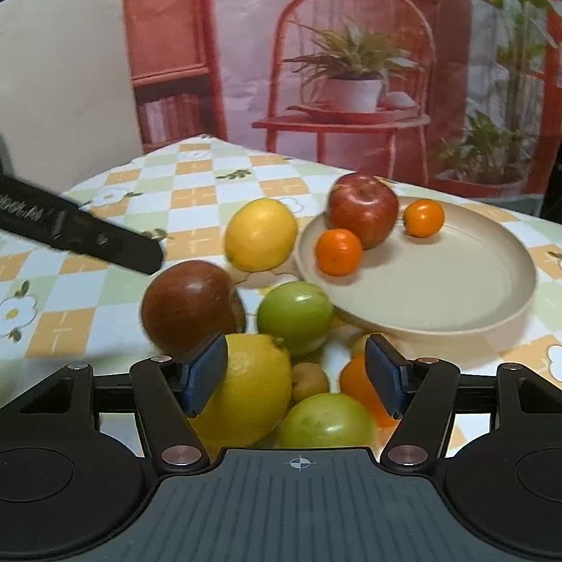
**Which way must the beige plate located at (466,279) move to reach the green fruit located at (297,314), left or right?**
left

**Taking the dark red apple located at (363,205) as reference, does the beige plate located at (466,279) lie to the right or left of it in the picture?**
right

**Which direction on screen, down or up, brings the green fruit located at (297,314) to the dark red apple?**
up

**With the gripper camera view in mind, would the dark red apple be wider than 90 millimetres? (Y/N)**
N

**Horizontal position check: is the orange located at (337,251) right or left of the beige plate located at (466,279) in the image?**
left

